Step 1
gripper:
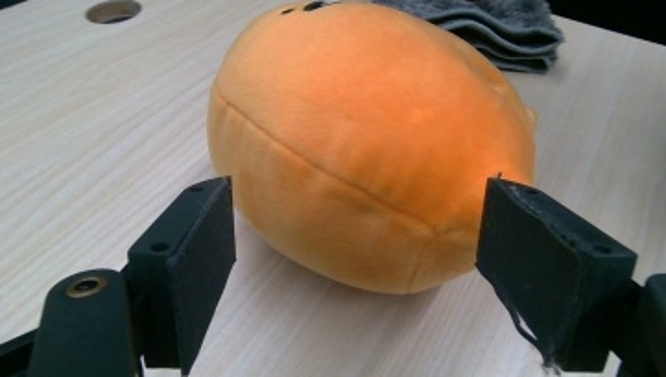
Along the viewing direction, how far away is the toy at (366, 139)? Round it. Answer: In camera coordinates, the toy at (366, 139) has a depth of 4 inches.
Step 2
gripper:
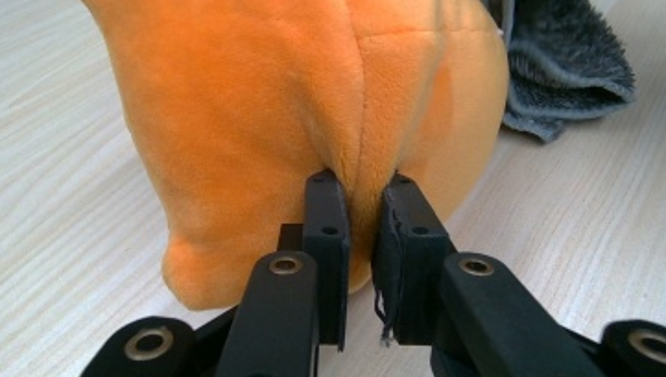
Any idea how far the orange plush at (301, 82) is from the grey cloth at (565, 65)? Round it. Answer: A string stretched from the orange plush at (301, 82) to the grey cloth at (565, 65) would measure 6 inches.
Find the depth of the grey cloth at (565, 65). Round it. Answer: The camera sees the grey cloth at (565, 65) at a depth of 8 inches.
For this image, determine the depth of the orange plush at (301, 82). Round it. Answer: The orange plush at (301, 82) lies at roughly 4 inches from the camera.
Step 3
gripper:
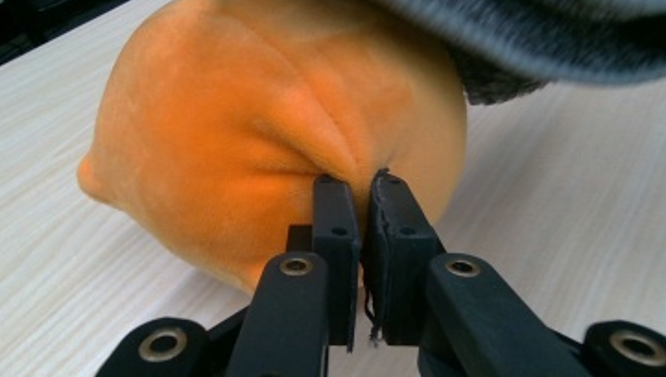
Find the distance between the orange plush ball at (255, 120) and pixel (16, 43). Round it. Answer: Measured point to point, the orange plush ball at (255, 120) and pixel (16, 43) are 88 inches apart.
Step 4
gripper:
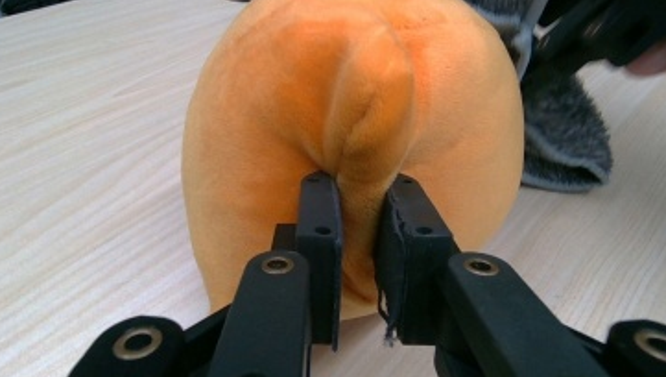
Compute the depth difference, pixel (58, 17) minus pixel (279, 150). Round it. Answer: The distance from the camera to pixel (58, 17) minus the distance to pixel (279, 150) comes out to 9 inches.
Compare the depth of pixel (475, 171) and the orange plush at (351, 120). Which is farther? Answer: Comparing the orange plush at (351, 120) and pixel (475, 171), the more distant object is pixel (475, 171).
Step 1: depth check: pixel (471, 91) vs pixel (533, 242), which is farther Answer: Seen from the camera, of pixel (471, 91) and pixel (533, 242) the further one is pixel (471, 91).
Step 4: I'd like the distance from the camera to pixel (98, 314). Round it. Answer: Along the camera's viewing axis, pixel (98, 314) is 6 inches out.
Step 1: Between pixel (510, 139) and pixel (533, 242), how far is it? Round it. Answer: From pixel (533, 242) to pixel (510, 139) it is 2 inches.
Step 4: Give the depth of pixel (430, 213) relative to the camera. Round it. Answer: As far as I can tell, pixel (430, 213) is 3 inches from the camera.
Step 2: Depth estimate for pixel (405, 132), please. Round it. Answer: In camera coordinates, pixel (405, 132) has a depth of 4 inches.
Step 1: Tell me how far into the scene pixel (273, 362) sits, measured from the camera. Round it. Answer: The depth at pixel (273, 362) is 7 inches.
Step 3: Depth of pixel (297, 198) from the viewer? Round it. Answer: Pixel (297, 198) appears at a camera distance of 4 inches.
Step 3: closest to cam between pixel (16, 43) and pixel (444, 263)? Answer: Of pixel (16, 43) and pixel (444, 263), the one in front from the camera's view is pixel (444, 263).
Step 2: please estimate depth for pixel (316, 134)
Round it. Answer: In camera coordinates, pixel (316, 134) has a depth of 4 inches.
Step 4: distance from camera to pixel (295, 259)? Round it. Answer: The distance from the camera to pixel (295, 259) is 3 inches.
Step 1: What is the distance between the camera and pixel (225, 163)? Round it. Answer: Looking through the camera, pixel (225, 163) is about 6 inches away.
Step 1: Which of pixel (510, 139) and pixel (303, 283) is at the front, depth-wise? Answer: Comparing pixel (510, 139) with pixel (303, 283), the nearer to the camera is pixel (510, 139).
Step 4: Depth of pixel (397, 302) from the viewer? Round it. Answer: Looking through the camera, pixel (397, 302) is about 3 inches away.
